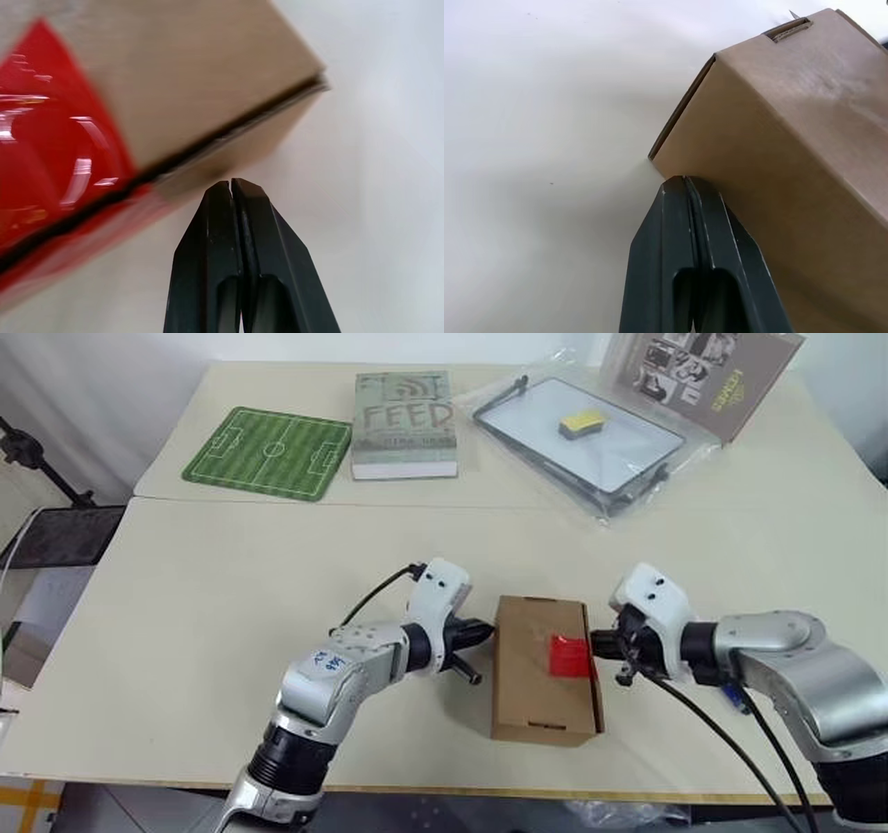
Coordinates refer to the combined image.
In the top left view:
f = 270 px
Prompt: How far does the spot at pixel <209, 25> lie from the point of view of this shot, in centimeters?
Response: About 7.4 cm from the camera.

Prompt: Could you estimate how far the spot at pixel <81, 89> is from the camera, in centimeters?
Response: It's 6.5 cm away.

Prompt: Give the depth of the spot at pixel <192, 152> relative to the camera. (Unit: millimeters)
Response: Its depth is about 70 mm.

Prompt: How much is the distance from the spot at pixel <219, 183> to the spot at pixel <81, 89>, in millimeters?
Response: About 46 mm apart.

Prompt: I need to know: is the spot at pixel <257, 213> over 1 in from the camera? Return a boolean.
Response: true

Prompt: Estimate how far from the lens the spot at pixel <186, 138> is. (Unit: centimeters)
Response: Around 6.6 cm.

